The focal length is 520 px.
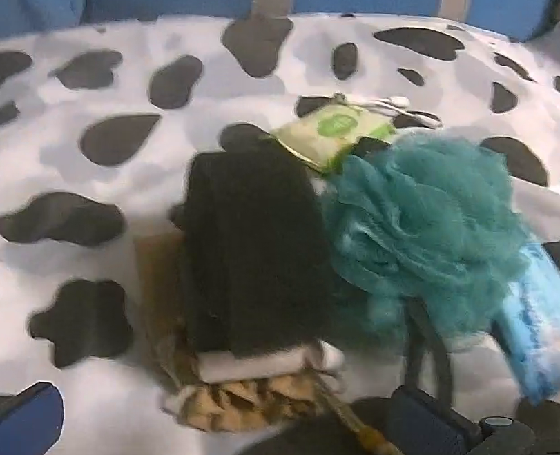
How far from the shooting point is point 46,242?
0.977ft

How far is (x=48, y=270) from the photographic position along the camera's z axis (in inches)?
11.19

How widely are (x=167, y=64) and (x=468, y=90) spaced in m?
0.291

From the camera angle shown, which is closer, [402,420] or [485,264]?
[402,420]

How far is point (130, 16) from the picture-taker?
19.39 inches

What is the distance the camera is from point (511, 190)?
25.5cm

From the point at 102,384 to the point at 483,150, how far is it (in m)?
0.237

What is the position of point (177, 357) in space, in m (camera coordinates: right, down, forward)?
(-0.050, 0.063, 0.241)

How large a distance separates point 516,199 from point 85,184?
0.323 m

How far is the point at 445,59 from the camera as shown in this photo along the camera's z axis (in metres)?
0.502

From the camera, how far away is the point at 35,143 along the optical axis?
1.123 feet

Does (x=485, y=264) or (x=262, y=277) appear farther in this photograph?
(x=485, y=264)

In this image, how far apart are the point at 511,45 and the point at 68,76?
1.740 ft

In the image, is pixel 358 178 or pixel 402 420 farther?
pixel 358 178

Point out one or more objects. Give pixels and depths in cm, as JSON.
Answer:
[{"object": "teal bath pouf", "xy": [425, 232], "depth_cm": 23.2}, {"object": "black sponge", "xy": [250, 253], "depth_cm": 20.1}]

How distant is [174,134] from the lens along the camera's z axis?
0.392 meters

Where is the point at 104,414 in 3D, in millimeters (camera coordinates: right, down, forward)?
(-83, 89, 224)

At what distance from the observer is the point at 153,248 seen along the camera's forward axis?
30.2cm
